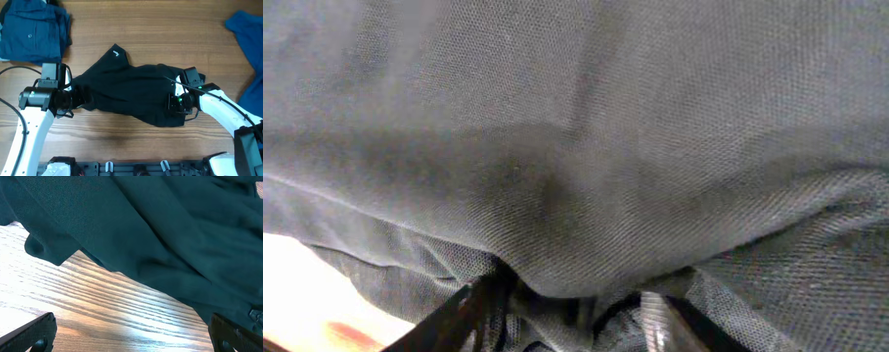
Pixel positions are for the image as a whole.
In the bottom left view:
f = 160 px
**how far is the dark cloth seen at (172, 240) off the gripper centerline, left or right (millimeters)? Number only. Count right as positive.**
+56

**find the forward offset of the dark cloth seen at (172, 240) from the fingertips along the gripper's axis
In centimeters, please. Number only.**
14.6

